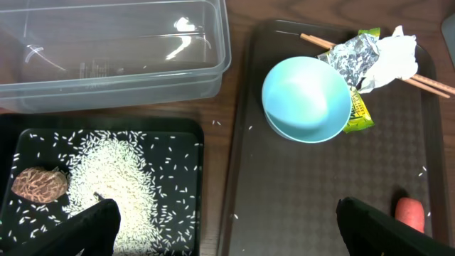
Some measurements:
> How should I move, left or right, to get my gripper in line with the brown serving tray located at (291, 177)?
right
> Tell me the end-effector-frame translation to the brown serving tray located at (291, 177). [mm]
right 87, down 130, forward 188
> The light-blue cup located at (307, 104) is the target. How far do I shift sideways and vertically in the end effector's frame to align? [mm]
right 117, down 47
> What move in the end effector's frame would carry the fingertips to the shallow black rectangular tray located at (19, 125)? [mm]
left 287, down 61, forward 210
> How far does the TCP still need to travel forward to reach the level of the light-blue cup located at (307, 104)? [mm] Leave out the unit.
255
